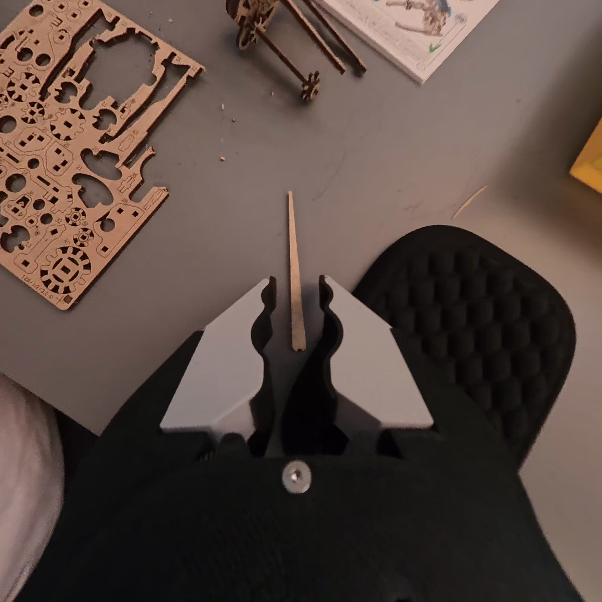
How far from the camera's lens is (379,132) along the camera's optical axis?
0.177 meters

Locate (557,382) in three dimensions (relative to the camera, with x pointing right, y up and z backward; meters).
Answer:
(0.143, -0.045, -0.141)

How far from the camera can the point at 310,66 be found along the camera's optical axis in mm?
181

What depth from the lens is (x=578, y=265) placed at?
0.552ft

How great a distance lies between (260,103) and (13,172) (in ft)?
0.553

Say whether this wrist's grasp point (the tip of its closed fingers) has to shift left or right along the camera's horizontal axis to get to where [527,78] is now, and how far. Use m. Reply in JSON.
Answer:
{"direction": "right", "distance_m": 0.166}

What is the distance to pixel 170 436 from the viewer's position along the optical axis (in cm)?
6.1

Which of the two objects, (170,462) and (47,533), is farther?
(47,533)

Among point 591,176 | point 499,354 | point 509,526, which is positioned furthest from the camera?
point 591,176

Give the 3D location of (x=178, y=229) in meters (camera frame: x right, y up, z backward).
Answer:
(-0.081, 0.047, -0.166)

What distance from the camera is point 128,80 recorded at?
0.177 meters

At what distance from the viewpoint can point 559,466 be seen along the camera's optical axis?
153 millimetres

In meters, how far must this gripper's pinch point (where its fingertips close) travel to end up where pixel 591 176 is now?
0.205

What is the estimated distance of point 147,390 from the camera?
7.2 cm

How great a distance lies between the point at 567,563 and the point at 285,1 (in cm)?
35.0

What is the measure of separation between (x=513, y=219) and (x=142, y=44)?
0.287m

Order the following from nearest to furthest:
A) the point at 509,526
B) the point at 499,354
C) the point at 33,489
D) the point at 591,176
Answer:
the point at 509,526, the point at 499,354, the point at 591,176, the point at 33,489

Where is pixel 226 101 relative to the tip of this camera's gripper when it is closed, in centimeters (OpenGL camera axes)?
(-5.1, 12.7, -2.4)

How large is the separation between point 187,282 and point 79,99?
0.482 ft

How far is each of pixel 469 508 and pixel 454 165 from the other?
19.9cm

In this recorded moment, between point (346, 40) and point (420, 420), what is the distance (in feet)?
0.826

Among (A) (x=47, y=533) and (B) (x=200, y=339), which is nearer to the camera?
(B) (x=200, y=339)

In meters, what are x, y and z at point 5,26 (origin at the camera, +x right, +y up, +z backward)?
(-0.210, 0.196, -0.180)

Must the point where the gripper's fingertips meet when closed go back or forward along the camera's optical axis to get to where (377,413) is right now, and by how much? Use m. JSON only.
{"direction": "back", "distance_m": 0.087}

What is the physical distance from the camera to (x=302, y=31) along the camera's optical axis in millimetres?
184

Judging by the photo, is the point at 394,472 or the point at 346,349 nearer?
the point at 394,472

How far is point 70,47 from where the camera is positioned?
0.579 ft
